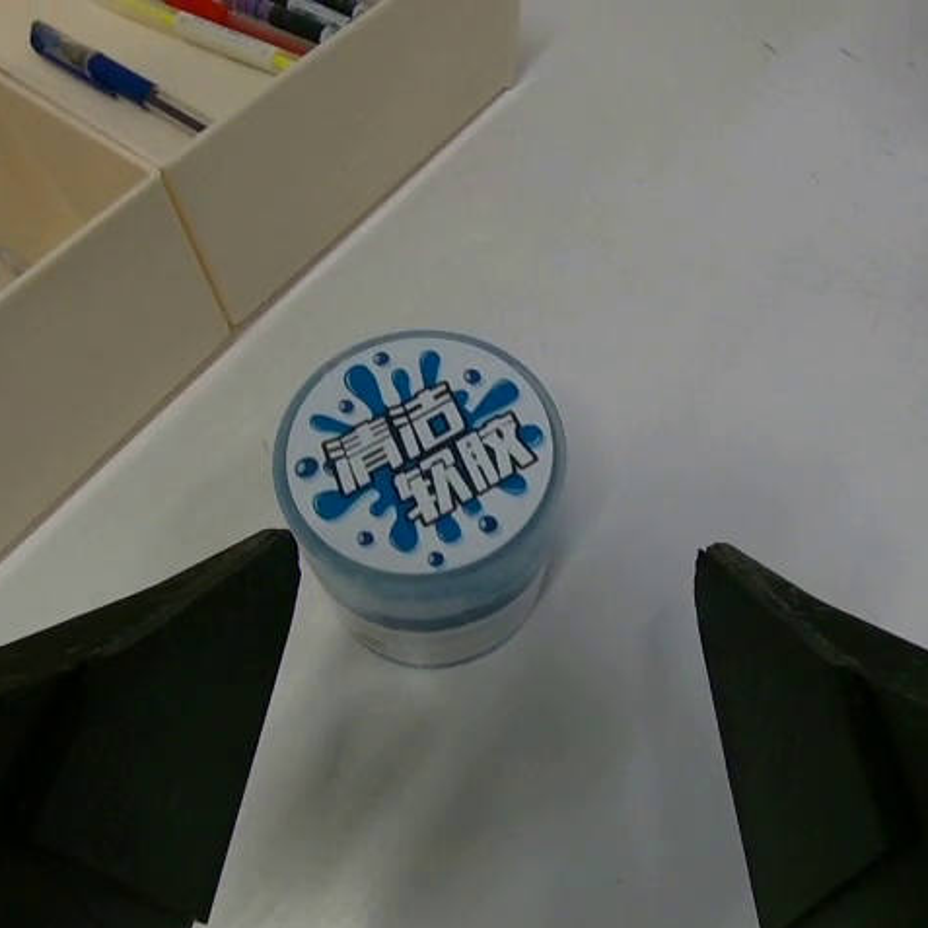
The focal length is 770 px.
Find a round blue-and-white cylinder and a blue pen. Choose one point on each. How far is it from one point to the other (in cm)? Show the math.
Round blue-and-white cylinder: at (421, 446), depth ≈ 16.7 cm
Blue pen: at (80, 59), depth ≈ 30.1 cm
Gap across the image ≈ 22.2 cm
Depth gap = 30.1 - 16.7 = 13.4 cm
Straight-line distance = √(gap across the image² + depth gap²) = √(22.2² + 13.4²) = 25.9 cm
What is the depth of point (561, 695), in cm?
21.1
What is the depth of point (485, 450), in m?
0.167
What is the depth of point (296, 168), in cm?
23.7
